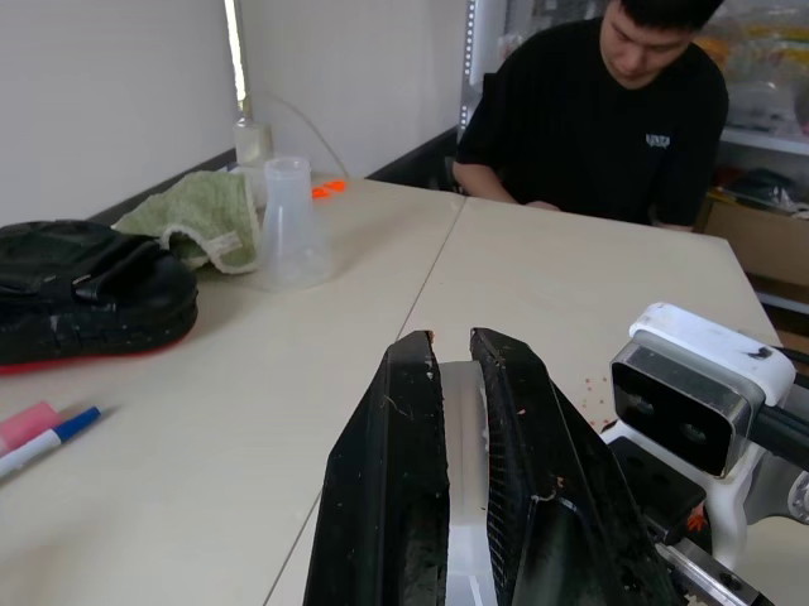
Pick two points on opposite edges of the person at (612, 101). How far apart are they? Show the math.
Actual size ≈ 47.1 cm
Edge pixels: (484, 81), (726, 119)
Apparent size = √((726 − 484)² + (119 − 81)²) = 245 px
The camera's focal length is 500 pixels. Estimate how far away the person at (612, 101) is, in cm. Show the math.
Depth = focal length × actual size / apparent size = 500 × 47.1 / 245 = 96.1 cm
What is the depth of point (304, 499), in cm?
34.1
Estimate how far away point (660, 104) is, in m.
0.93
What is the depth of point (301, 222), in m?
0.54
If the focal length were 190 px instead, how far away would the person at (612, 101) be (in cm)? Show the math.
Depth = focal length × actual size / apparent size = 190 × 47.1 / 245 = 36.5 cm
